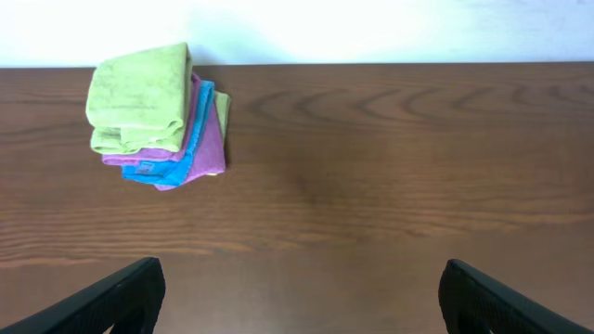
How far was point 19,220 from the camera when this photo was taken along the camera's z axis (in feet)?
1.446

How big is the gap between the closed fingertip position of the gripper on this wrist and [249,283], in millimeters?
369

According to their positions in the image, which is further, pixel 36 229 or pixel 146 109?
pixel 36 229

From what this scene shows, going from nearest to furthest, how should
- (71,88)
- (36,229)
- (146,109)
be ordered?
(146,109), (36,229), (71,88)

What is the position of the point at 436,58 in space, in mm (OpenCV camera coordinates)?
(296, -233, 642)

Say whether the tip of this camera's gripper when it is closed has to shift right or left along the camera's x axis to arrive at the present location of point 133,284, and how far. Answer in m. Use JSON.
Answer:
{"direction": "left", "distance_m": 0.043}

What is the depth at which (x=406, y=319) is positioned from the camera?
1.406 feet

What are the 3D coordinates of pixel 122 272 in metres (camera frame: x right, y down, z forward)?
(-0.047, 0.028, 0.079)

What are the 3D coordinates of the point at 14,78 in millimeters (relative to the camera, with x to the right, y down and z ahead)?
(-509, -160, 535)

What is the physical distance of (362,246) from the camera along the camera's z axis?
46.5cm

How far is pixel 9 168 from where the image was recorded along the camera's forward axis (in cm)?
47.0

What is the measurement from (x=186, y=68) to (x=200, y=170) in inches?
5.71

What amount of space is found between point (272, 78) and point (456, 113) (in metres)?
0.362

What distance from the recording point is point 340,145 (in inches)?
20.99

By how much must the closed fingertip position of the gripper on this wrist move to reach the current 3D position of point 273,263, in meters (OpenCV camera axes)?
(-0.036, 0.109, 0.350)

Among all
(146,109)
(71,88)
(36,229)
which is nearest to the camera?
(146,109)

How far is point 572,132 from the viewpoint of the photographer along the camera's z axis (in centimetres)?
58.5

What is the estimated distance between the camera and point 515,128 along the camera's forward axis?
578 mm

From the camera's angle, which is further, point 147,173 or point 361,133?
point 361,133

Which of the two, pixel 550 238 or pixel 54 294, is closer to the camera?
pixel 54 294

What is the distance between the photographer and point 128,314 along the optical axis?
79 mm

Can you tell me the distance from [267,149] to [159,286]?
430 millimetres

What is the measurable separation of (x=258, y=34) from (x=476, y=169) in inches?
18.36

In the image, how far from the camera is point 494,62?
64.2 cm

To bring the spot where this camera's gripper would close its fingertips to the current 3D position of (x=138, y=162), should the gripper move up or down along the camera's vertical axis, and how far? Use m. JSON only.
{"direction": "up", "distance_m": 0.040}

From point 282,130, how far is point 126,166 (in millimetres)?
252

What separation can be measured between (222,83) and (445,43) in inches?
17.87
